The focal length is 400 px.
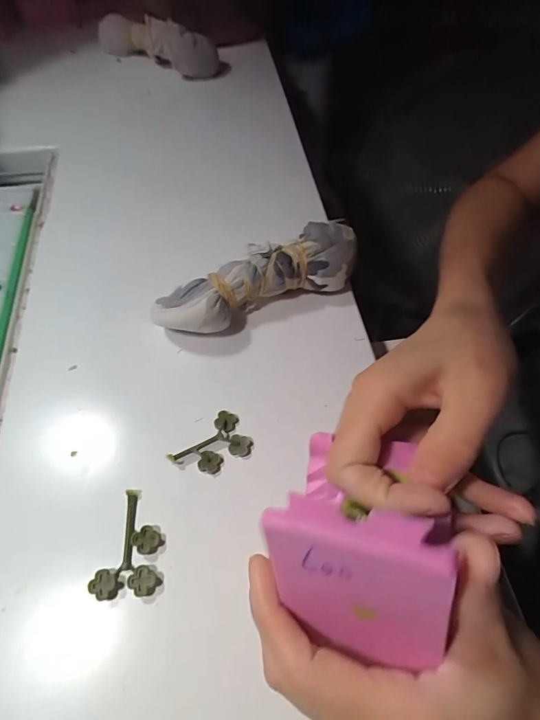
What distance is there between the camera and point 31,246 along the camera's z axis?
13.39 inches

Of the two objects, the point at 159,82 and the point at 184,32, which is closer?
the point at 184,32

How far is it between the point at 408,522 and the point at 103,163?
73.9 centimetres

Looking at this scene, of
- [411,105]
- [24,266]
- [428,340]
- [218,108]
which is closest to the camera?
[428,340]

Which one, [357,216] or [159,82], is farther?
[357,216]

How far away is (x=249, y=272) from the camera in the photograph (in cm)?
27.6

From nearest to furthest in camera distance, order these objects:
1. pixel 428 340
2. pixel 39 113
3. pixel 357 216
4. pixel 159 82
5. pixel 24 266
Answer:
pixel 428 340 → pixel 24 266 → pixel 159 82 → pixel 39 113 → pixel 357 216

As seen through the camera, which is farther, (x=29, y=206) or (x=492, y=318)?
(x=29, y=206)

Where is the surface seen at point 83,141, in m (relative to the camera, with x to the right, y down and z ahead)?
(-0.294, -0.345, 0.627)

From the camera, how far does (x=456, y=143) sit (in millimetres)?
1023

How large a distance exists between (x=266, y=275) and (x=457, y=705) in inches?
9.30

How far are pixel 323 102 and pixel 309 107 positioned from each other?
45 millimetres

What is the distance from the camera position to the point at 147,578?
0.683ft

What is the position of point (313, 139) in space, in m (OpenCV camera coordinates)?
(0.079, -0.397, 0.719)

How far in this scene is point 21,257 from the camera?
1.079 ft

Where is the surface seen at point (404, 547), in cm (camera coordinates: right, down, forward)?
(3.8, 5.2, 11.2)

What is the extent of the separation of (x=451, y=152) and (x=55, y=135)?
0.92 m

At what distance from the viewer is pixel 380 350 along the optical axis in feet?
1.13

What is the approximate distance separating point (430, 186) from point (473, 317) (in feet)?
3.46

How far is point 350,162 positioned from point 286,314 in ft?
2.29

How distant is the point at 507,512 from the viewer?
16.0 centimetres

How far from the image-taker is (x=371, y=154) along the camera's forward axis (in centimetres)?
88.9

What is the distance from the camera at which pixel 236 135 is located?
2.150 ft
